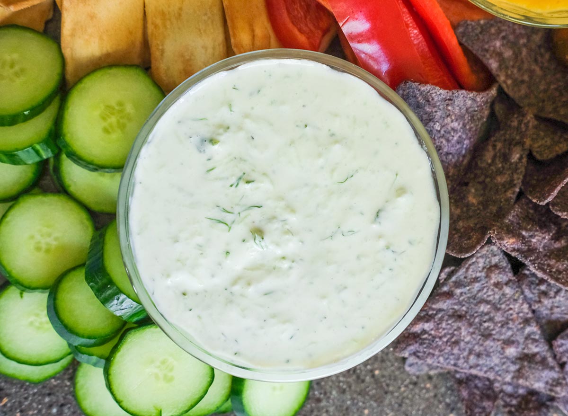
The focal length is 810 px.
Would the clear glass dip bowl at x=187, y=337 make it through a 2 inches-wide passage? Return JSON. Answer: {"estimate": false}
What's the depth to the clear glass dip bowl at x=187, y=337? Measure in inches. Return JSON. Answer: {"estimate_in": 11.1}
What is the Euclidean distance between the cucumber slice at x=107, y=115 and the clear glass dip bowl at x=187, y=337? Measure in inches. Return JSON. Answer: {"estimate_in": 3.4}
